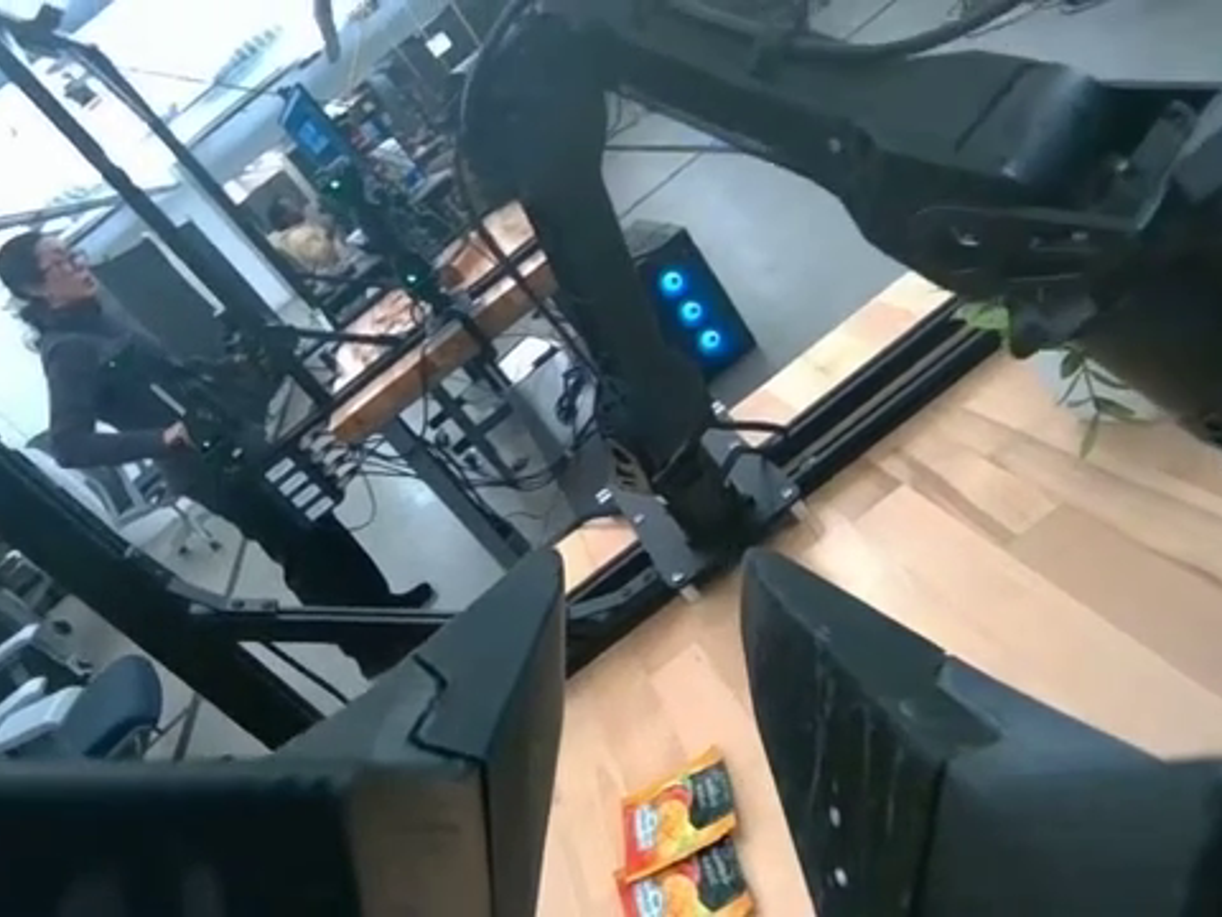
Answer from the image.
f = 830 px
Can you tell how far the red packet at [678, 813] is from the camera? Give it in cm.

Its depth is about 49.8 cm.

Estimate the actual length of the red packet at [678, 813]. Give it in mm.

Roughly 76 mm.

